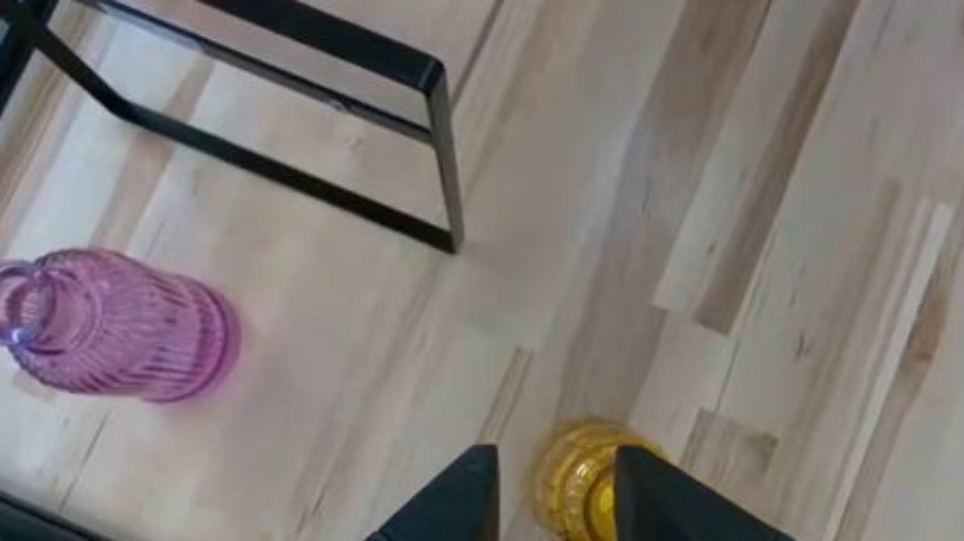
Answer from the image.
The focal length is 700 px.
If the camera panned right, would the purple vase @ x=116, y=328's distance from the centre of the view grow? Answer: yes
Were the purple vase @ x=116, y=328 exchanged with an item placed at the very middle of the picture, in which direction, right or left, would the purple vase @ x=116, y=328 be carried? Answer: right
